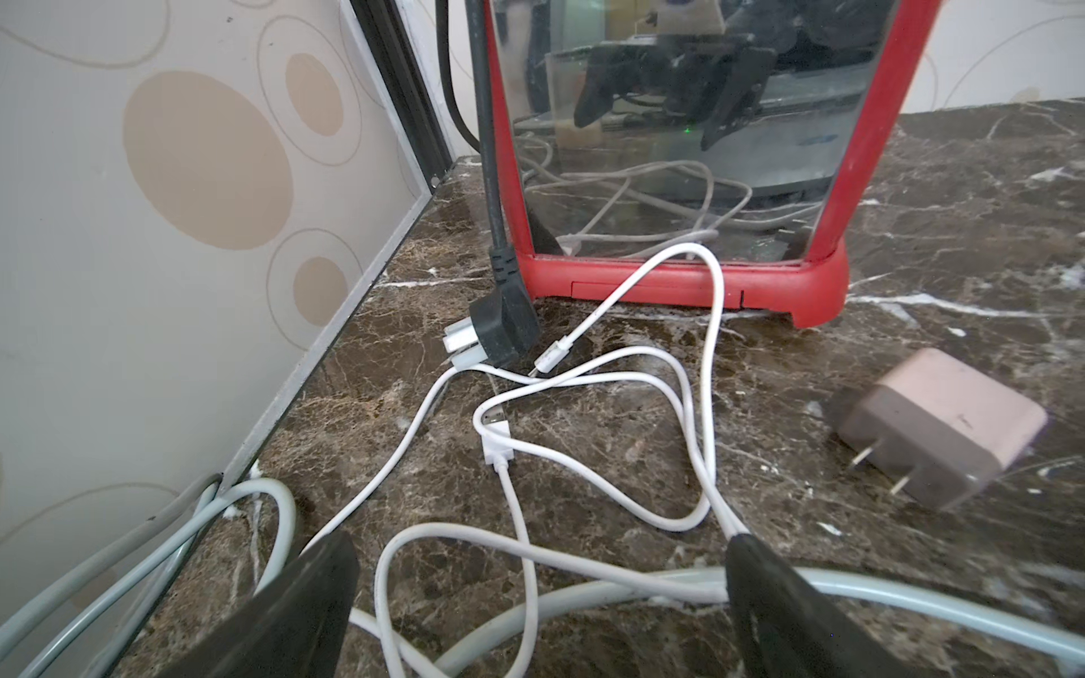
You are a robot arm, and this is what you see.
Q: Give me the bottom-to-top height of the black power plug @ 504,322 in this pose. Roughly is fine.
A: about 0.06 meters
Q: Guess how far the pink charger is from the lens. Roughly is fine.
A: about 0.14 meters
